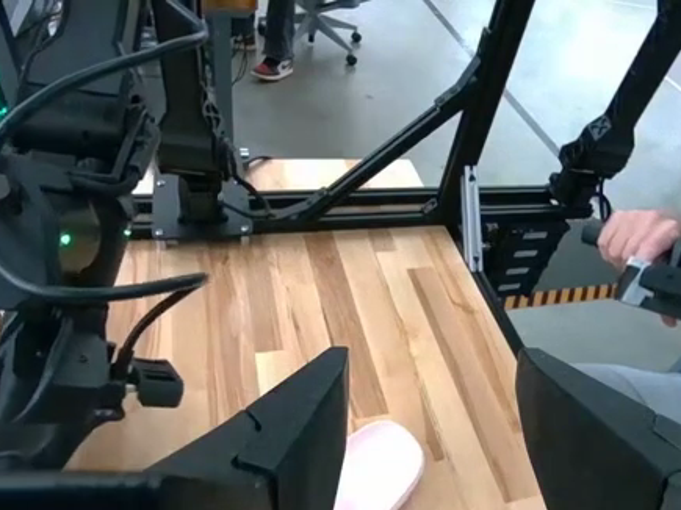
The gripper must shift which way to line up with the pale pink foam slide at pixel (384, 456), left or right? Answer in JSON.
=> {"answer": "left"}
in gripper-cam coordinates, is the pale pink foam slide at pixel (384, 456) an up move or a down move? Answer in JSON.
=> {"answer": "down"}
